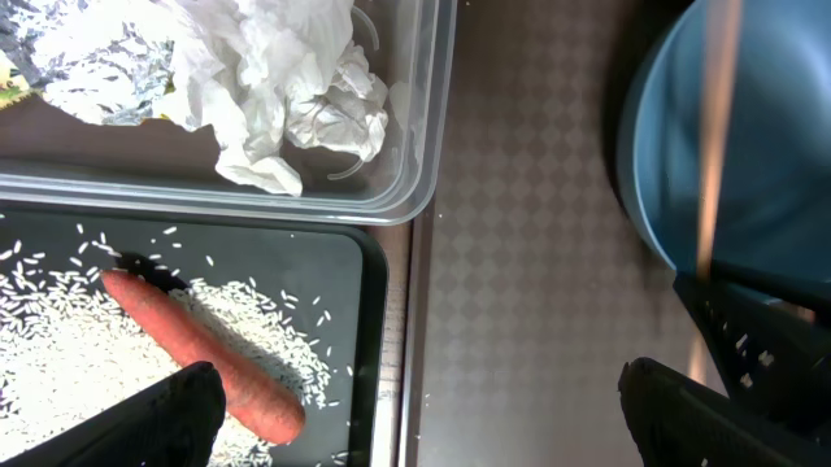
Query: Hey, is the carrot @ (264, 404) within 400 millimeters of your fingertips right now? Return JSON.
Result: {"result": true}
Query: What advance is still needed to bring the fingertips level with the black tray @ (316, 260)? I need it in millimeters. A rough figure will do. Return JSON.
Result: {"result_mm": 145}
Query: Is the gripper to the left of the black tray in the image? Return JSON.
Result: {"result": false}
